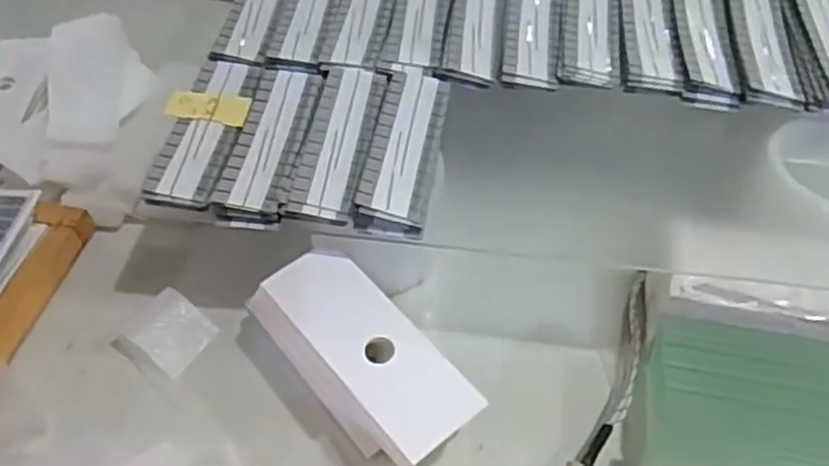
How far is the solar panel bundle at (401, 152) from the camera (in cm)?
46.7
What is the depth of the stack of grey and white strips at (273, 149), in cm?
46.9
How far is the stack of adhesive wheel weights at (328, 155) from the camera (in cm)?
46.7
